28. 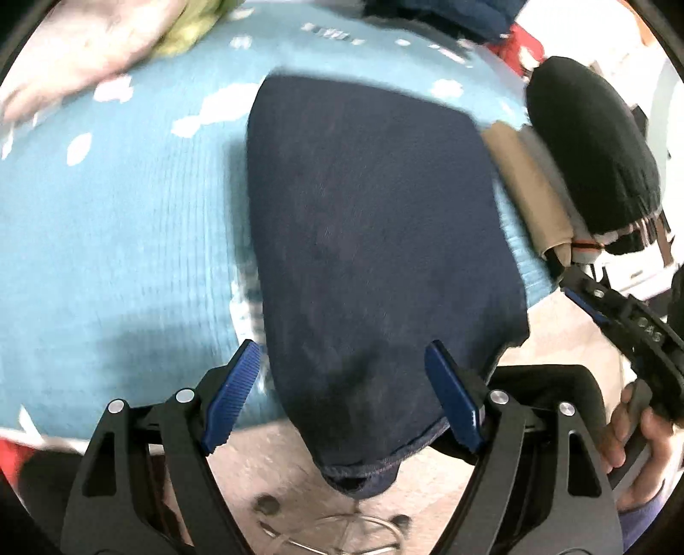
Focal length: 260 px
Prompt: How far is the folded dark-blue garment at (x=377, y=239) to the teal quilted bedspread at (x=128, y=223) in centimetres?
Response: approx. 23.0cm

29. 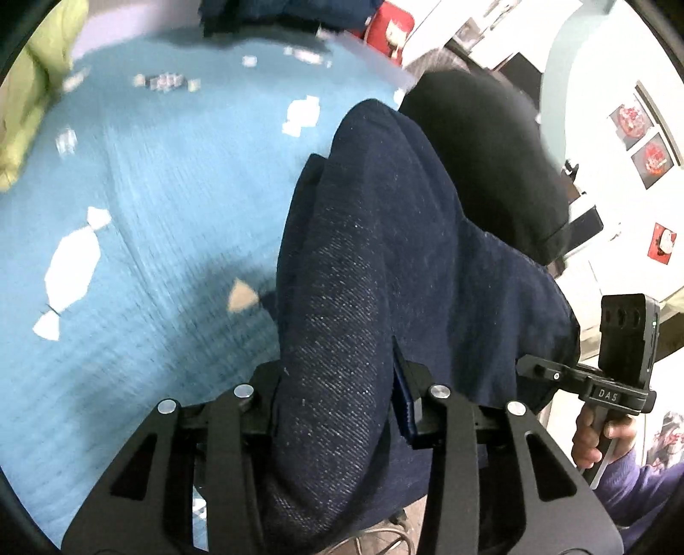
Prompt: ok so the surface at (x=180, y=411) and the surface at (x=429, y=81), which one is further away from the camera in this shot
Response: the surface at (x=429, y=81)

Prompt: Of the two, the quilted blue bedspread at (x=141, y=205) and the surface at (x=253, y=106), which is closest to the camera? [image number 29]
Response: the quilted blue bedspread at (x=141, y=205)

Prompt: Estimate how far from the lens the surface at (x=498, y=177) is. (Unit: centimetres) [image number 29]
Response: approx. 23.6cm

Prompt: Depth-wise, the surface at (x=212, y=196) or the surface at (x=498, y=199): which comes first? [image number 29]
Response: the surface at (x=498, y=199)

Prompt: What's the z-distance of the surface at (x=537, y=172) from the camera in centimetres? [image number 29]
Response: approx. 21.2cm

